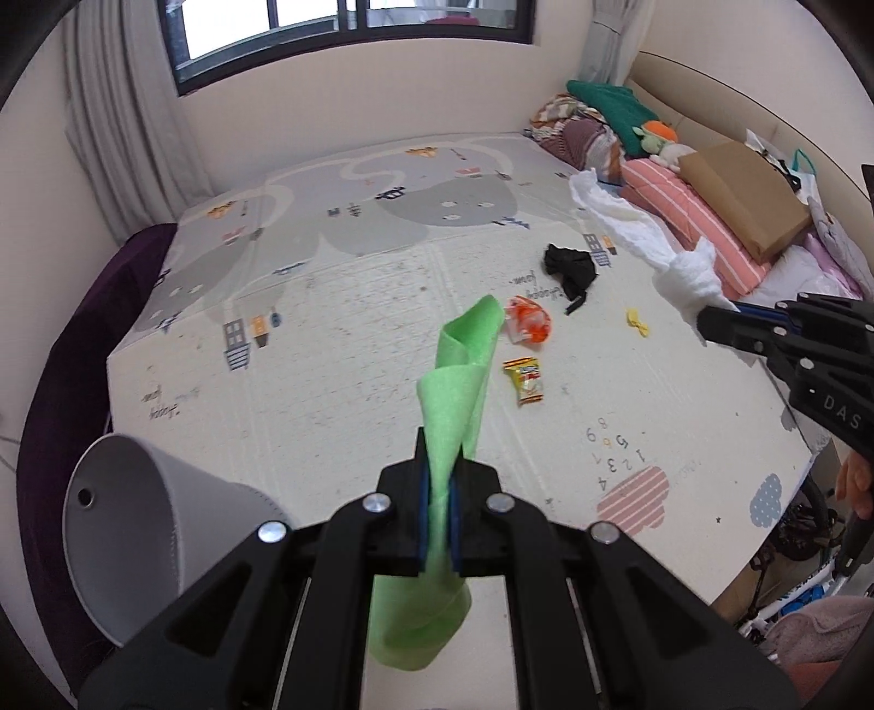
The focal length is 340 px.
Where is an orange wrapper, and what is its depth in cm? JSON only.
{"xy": [526, 319], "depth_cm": 57.7}
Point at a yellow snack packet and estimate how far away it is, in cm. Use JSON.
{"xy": [526, 379], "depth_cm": 54.6}
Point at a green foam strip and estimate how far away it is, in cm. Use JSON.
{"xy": [464, 360], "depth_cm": 12.8}
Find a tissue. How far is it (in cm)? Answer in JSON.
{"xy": [627, 224], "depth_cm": 14.5}
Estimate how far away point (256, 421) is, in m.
0.502
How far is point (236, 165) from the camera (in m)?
1.016
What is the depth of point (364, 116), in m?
1.078
